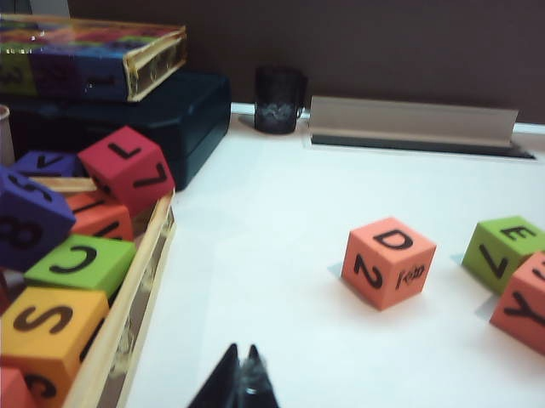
What distance is the point at (301, 67) from the camera at? Answer in a sentence. Answer: The point at (301, 67) appears at a camera distance of 68.5 cm.
Depth reading at the dark case at (163, 111)? Answer in a sentence. Answer: From where the picture was taken, the dark case at (163, 111) is about 44.3 cm away.
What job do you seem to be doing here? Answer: Probably picking up or sorting lettered blocks.
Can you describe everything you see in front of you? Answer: I see a white tabletop with a few orange and green lettered blocks on the right, and a wooden-edged container full of colorful lettered blocks on the left. Behind the container is a dark case with a colorful box on top. Further back are a dark cup and a pale, flat-faced object with a dark base.
Depth reading at the point at (129, 315)? Answer in a sentence. Answer: The point at (129, 315) sits 24.8 cm from the camera.
For the log: distance between the point at (129, 315) and the dark case at (163, 111)? Answer in a sentence. Answer: From the point at (129, 315) to the dark case at (163, 111) it is 26.6 cm.
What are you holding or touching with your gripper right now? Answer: Nothing that I can see.
